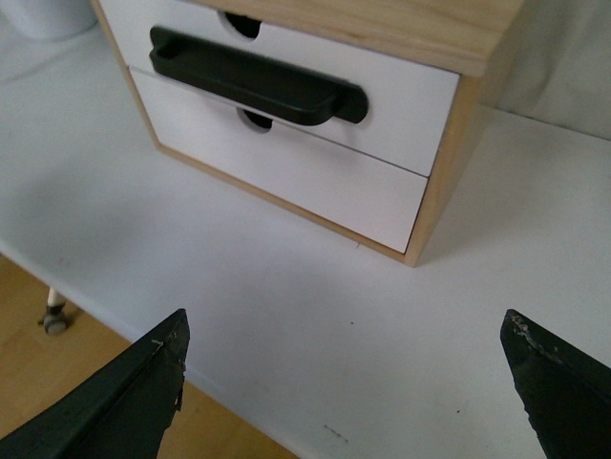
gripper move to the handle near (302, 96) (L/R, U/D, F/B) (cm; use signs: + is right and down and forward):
[-1.1, -2.2, 19.3]
